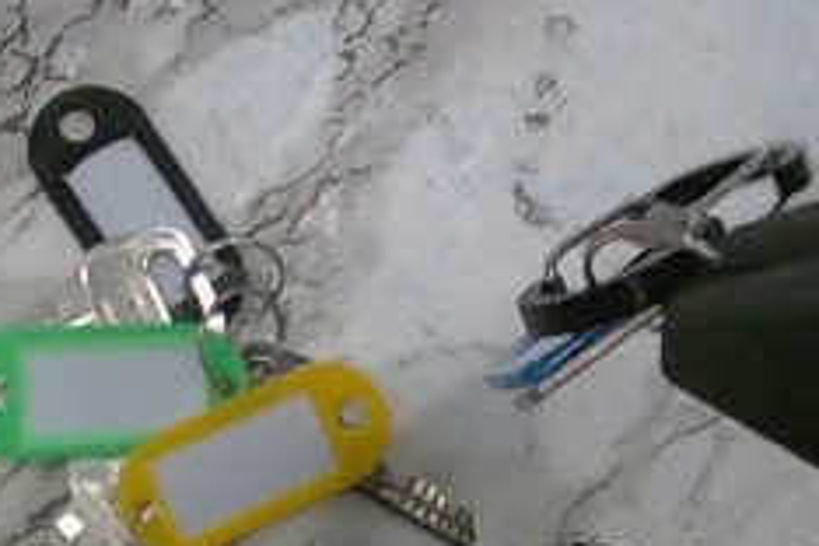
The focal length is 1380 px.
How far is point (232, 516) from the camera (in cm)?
23.2
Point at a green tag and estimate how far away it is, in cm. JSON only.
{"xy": [40, 390], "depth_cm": 22.8}
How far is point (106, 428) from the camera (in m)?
0.229
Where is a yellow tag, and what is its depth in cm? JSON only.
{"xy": [295, 439], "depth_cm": 23.5}
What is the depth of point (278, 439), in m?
0.234
